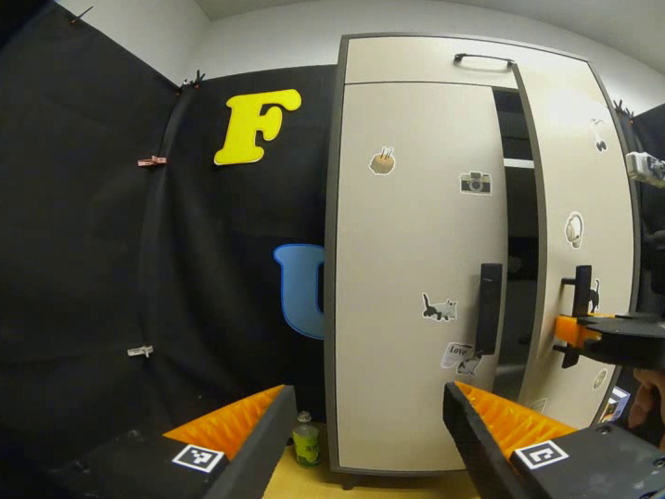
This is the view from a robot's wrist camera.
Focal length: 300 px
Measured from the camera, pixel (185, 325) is 35 inches away.
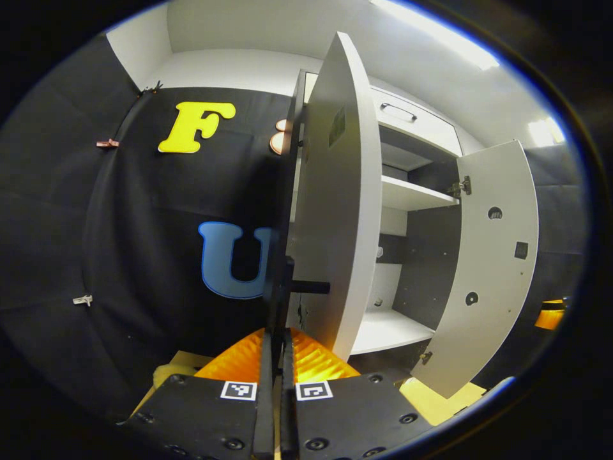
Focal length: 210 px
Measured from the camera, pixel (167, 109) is 9 inches away.
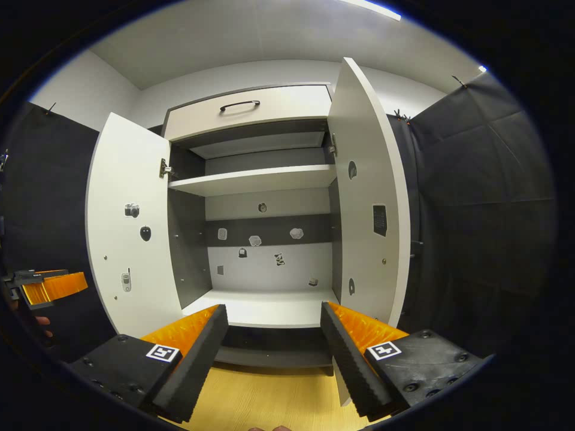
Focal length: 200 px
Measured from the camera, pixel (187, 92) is 38 inches away.
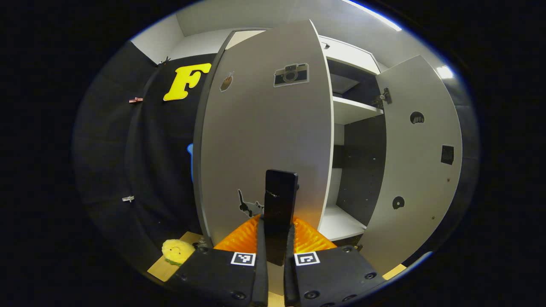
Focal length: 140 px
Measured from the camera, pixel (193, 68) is 9 inches away.
